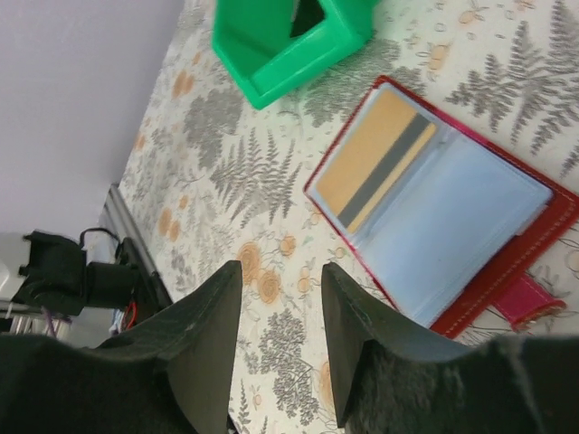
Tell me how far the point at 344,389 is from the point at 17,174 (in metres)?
0.780

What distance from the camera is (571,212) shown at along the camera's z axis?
0.174 metres

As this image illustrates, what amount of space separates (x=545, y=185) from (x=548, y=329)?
2.55 inches

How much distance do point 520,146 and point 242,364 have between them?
0.267 metres

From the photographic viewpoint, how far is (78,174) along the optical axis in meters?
0.737

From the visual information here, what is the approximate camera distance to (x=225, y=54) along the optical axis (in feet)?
1.071

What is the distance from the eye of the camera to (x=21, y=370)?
32mm

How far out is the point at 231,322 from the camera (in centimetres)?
11.8

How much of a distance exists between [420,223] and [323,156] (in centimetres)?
11.4

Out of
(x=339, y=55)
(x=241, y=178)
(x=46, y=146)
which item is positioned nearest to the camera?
(x=339, y=55)

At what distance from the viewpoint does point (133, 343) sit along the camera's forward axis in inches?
2.79

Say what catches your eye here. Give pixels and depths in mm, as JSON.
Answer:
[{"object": "gold-tan card", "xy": [368, 157], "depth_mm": 261}]

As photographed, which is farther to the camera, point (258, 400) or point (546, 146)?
point (258, 400)

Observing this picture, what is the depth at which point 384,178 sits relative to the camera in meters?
0.248

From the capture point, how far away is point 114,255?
644 mm

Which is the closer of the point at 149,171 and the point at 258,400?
the point at 258,400

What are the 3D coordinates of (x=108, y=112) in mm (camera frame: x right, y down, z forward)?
(-336, -193, 717)

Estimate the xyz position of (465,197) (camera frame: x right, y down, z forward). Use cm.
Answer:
(9.2, -1.0, 20.5)
